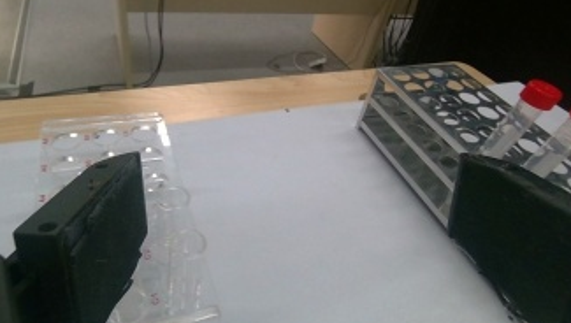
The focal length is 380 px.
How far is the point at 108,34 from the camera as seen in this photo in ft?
6.330

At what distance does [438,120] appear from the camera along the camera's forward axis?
0.331 meters

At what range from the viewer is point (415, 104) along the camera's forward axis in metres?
0.346

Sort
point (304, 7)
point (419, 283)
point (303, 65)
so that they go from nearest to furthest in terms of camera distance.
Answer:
point (419, 283), point (304, 7), point (303, 65)

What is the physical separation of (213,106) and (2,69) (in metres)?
1.591

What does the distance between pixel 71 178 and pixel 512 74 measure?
4.489ft

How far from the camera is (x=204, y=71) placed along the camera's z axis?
70.78 inches

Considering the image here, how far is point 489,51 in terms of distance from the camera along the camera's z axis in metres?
1.324

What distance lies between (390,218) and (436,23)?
1283 mm

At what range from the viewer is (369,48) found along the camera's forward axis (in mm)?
1880

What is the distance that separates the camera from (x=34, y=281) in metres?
0.061

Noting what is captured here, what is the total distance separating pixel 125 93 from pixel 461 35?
134.8 centimetres

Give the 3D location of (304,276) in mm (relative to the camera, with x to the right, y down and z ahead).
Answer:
(13, 83, 275)

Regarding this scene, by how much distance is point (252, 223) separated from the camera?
300 millimetres

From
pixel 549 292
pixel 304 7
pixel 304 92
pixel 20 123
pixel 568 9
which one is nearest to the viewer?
pixel 549 292

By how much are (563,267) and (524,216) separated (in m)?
0.011

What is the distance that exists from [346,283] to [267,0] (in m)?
1.485

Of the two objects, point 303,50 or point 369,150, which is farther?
point 303,50

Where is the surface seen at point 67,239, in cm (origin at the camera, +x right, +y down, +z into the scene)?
(-3.7, 1.3, 6.1)

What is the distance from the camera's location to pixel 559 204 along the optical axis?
0.240 feet

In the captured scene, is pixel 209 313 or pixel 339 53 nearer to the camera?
pixel 209 313

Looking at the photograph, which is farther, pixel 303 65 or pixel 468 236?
pixel 303 65

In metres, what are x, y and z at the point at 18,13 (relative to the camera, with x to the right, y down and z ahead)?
(-1.430, -0.797, 1.940)
